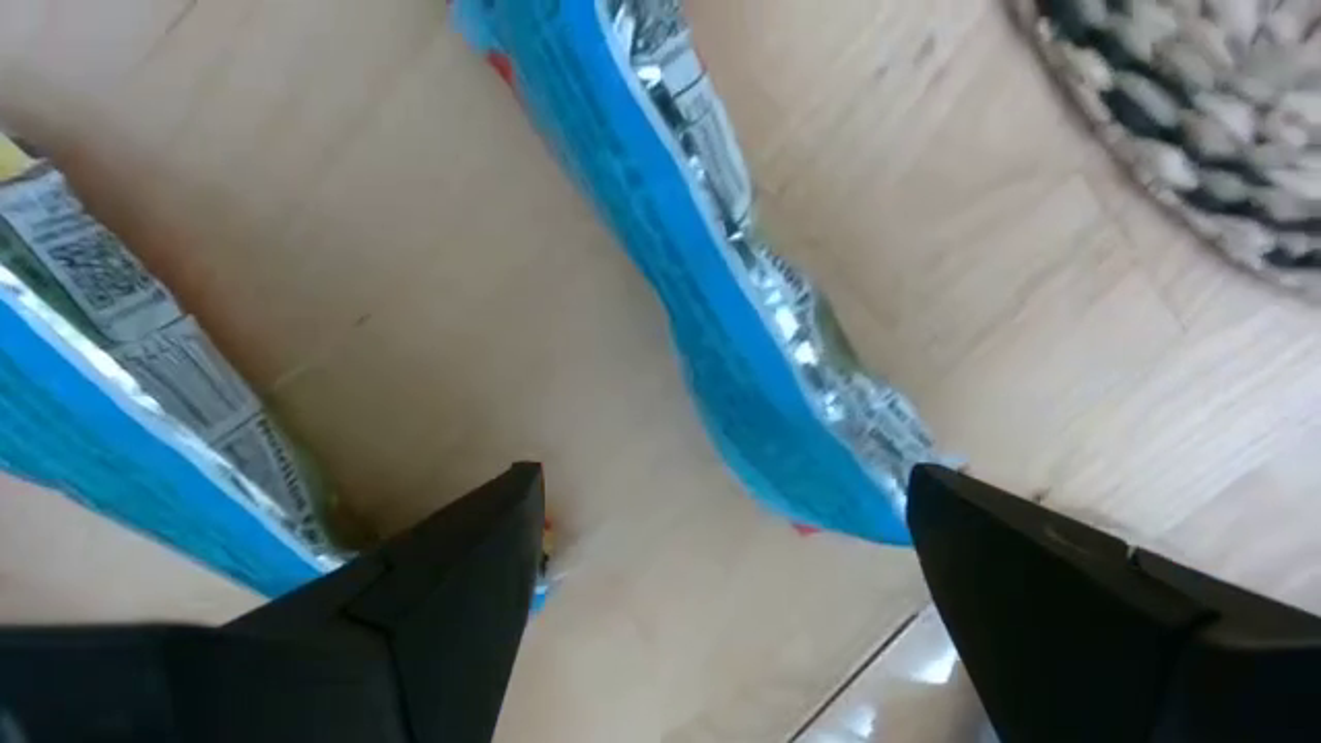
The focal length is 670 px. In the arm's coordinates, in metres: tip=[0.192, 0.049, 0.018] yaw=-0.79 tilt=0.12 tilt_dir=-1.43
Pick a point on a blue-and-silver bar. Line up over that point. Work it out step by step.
Blue-and-silver bar: pixel (711, 329)
Spot straight below the gripper: (716, 453)
Gap right in the image ≈ -0.002 m
Gap up in the image ≈ 0.025 m
Image right, in the arm's axes = (cos(yaw), sin(yaw)) = (cos(-0.79), sin(-0.79)) = (0.704, -0.710)
Image up, in the arm's axes = (-sin(yaw), cos(yaw)) = (0.710, 0.704)
Move = gap right × image right + gap up × image up = -0.002 × (0.704, -0.710) + 0.025 × (0.710, 0.704) = (0.016, 0.019) m
Target = tip + move = (0.192, 0.049) + (0.016, 0.019) = (0.208, 0.068) m
Distance to move = √(0.016² + 0.019²) = 0.025 m
Lined up to begin with (within 0.02 m)? 0.025 ≥ 0.02, so no
